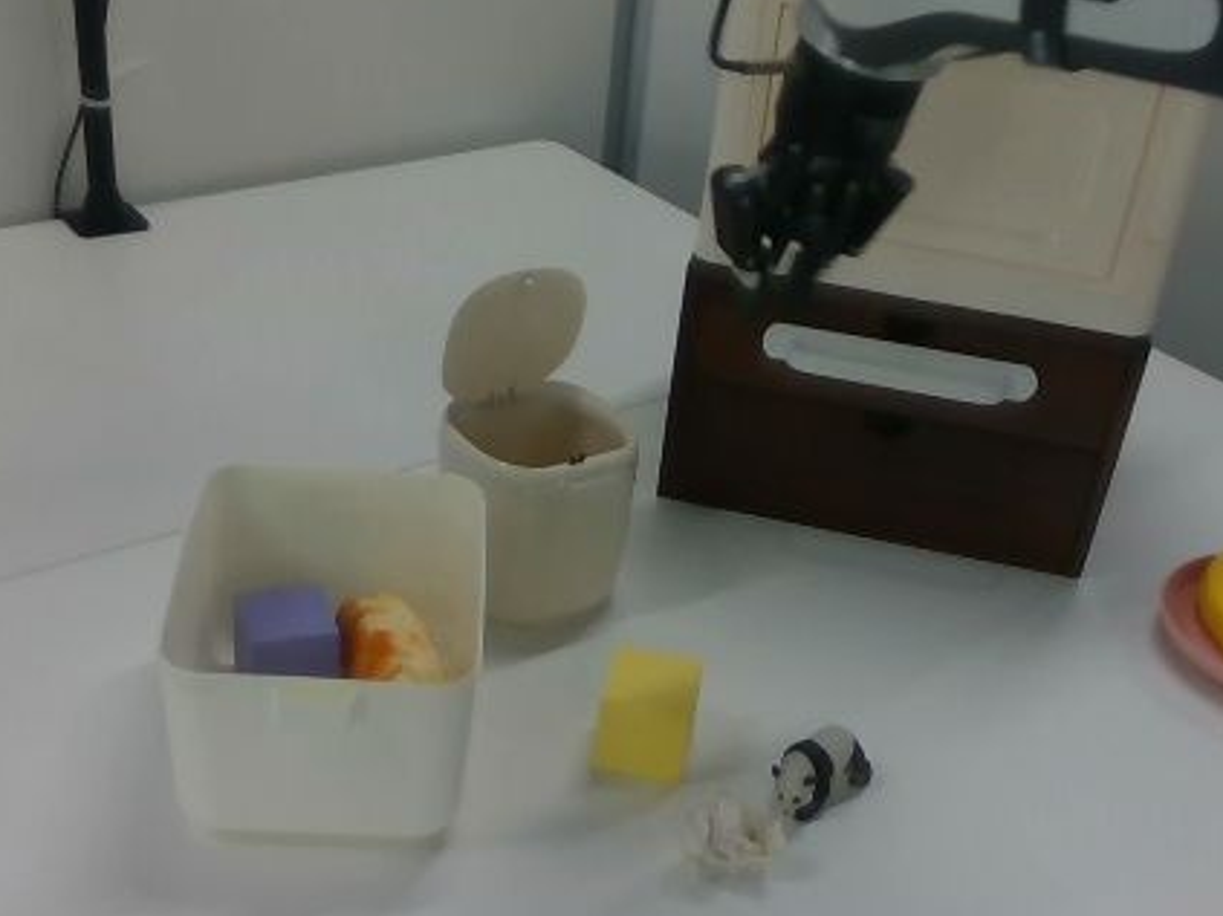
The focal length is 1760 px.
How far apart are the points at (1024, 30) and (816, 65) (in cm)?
25.2
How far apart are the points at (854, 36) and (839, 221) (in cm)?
23.9
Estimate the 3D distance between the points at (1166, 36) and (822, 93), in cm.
29.0
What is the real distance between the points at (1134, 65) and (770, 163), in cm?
31.9
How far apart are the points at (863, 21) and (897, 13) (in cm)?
2.0
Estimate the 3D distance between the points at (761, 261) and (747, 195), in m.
0.056
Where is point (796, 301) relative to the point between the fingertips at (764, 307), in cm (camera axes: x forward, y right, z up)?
-0.4, 1.9, 0.3
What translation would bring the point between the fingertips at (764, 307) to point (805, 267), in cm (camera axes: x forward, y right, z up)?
-1.7, 2.3, 2.2
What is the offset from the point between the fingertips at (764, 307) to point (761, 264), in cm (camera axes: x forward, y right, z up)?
-4.9, -0.7, 1.8
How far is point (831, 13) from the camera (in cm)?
80.9
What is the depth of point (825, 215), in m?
1.041
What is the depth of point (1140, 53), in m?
0.704
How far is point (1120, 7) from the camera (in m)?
0.703
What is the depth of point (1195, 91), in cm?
70.2
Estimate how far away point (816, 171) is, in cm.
101.1
